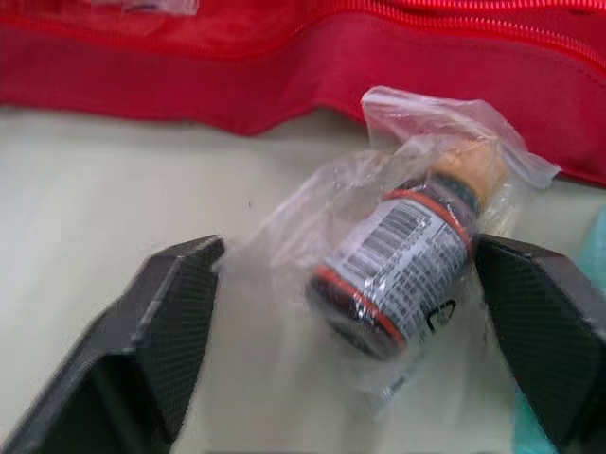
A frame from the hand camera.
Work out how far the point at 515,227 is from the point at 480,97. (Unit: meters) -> 0.040 m
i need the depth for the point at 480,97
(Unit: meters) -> 0.111 m
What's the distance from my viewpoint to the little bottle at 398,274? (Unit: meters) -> 0.078 m
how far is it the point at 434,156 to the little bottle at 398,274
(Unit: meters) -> 0.037 m
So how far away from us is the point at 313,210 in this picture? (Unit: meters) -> 0.104 m
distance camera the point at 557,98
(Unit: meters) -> 0.110 m
